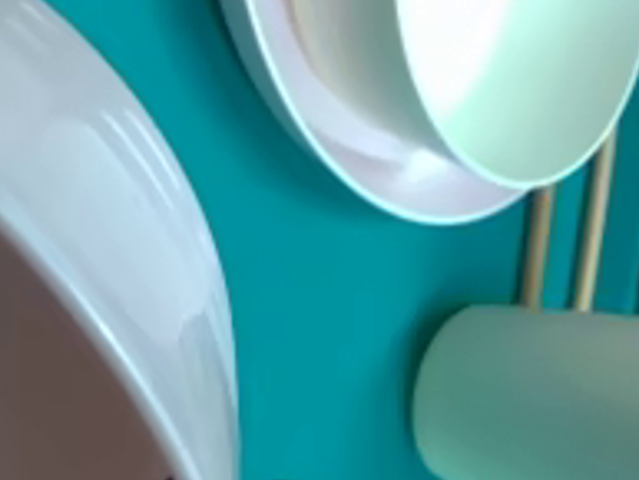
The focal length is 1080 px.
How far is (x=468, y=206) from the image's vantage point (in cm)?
31.1

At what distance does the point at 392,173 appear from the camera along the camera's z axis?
29.2 centimetres

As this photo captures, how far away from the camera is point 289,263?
29.3 centimetres

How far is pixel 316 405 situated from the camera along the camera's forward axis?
0.310 meters

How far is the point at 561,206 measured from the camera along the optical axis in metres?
0.394

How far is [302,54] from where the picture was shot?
27.4cm

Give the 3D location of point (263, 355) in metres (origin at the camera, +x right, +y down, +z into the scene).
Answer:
(-0.016, 0.030, 0.290)

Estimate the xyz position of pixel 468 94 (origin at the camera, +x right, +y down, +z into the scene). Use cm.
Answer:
(4.4, -4.4, 32.5)

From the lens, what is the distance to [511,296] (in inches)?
14.85

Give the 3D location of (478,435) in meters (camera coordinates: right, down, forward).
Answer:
(0.045, 0.056, 0.321)

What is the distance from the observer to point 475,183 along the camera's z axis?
31.9cm

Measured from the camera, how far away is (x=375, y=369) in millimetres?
327
